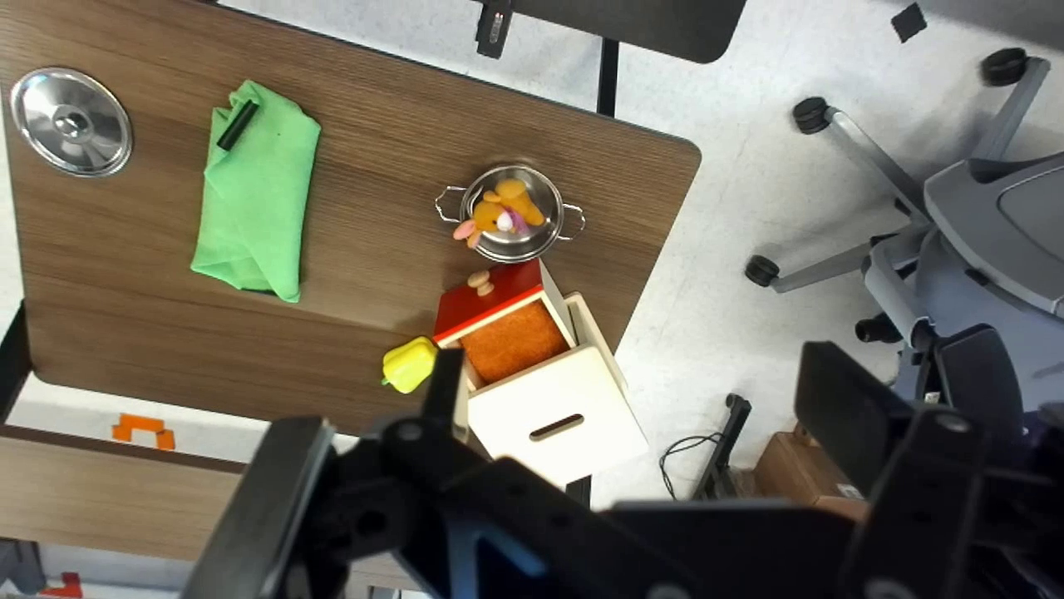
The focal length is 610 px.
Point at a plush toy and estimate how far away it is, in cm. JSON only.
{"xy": [508, 213], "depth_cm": 55.4}
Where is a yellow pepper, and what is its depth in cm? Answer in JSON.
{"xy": [411, 358], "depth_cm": 65.6}
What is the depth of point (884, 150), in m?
1.323
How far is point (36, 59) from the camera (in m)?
0.520
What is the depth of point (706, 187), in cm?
136.5
